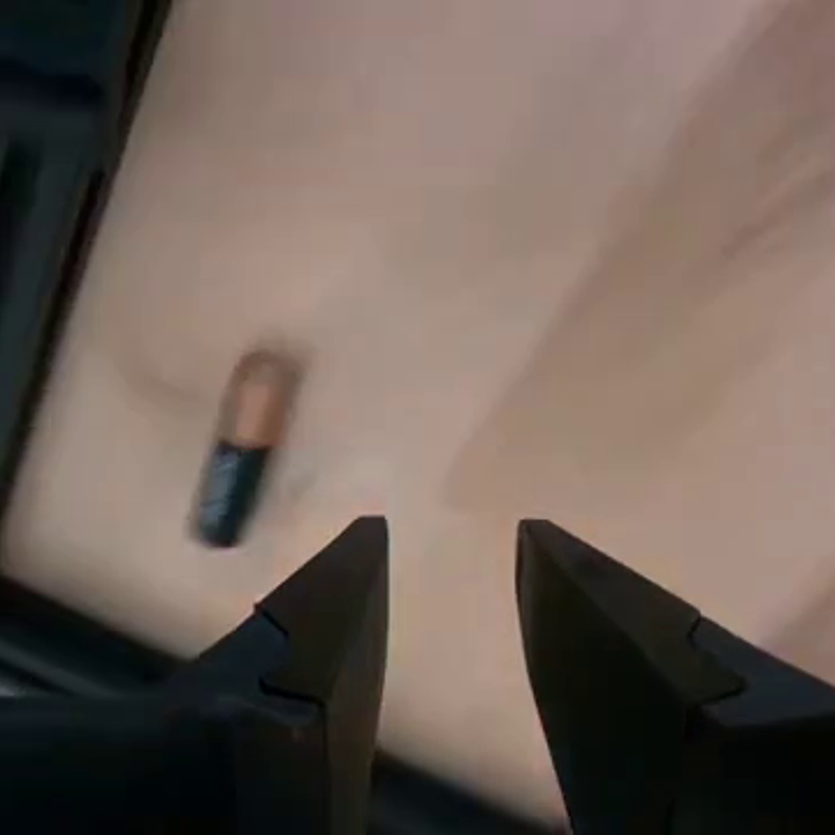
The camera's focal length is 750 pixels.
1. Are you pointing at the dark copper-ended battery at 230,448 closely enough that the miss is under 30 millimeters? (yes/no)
no
